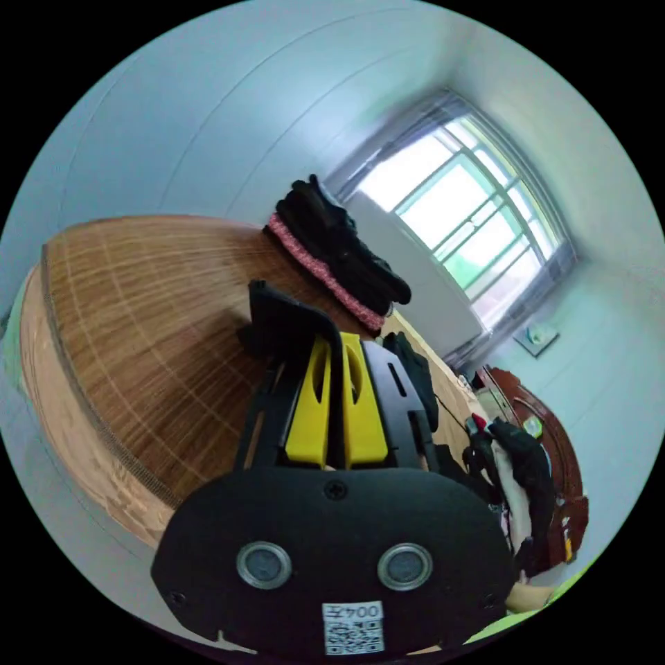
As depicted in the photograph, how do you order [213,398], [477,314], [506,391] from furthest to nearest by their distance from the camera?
[477,314]
[506,391]
[213,398]

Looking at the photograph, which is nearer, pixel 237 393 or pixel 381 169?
pixel 237 393

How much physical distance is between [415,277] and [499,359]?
217.9cm

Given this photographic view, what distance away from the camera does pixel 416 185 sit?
2367mm

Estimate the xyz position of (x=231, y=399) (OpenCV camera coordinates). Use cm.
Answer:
(-17.2, 10.1, 29.1)

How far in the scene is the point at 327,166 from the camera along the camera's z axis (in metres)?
2.18

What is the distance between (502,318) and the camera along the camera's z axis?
8.998ft

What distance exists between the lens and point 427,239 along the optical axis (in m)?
2.72

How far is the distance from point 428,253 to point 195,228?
3.21 metres

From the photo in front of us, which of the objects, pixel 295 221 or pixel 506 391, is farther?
pixel 506 391

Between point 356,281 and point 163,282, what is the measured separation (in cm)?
72.0

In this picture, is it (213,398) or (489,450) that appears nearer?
(213,398)

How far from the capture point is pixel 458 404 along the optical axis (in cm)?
151.7

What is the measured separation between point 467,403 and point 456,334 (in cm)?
164.5

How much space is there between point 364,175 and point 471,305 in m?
2.81

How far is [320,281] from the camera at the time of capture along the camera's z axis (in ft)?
3.04

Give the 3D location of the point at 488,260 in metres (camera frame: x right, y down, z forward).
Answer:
(2.649, -1.338, 2.570)

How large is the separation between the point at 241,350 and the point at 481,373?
3573 mm

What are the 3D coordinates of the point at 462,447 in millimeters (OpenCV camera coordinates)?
(792, 672, 941)

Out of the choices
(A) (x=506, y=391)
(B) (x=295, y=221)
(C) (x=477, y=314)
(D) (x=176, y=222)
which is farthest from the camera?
(C) (x=477, y=314)

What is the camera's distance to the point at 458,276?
2.84 meters

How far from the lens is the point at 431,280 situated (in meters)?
2.93

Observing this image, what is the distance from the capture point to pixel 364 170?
2.35 m
